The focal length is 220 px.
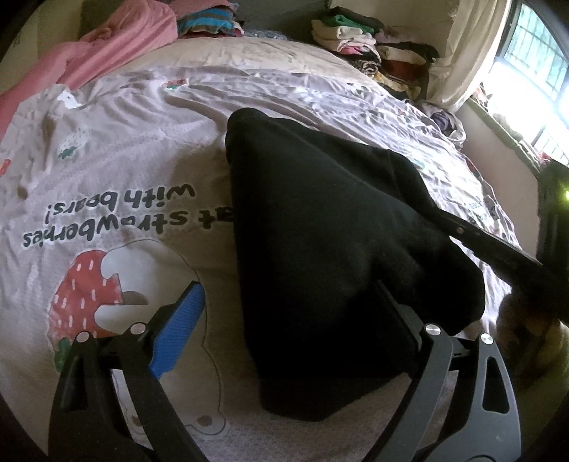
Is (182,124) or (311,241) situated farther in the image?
(182,124)

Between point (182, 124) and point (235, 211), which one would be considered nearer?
point (235, 211)

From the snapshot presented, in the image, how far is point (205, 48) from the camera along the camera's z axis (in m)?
0.693

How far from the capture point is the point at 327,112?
36.0 cm

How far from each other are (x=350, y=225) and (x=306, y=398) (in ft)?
0.366

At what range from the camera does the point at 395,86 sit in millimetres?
1278

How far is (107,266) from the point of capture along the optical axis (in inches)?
5.12

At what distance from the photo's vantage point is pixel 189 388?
100mm

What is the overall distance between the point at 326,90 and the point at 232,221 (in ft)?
1.469

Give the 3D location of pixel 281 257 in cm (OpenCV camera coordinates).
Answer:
(-0.1, 1.6, 11.4)

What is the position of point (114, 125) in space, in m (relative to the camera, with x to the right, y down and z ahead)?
(-0.247, -0.147, 0.223)

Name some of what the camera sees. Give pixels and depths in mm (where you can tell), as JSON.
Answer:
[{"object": "black garment", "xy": [330, 248], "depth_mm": 119}, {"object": "pale bedspread", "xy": [117, 170], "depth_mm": 180}, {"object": "bright window", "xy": [533, 67]}]

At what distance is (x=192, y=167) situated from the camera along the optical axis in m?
0.204

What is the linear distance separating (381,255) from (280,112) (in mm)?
293

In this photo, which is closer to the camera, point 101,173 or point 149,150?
point 101,173

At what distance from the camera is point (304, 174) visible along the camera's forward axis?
0.479 feet

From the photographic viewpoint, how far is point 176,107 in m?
0.284

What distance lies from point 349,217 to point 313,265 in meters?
0.042
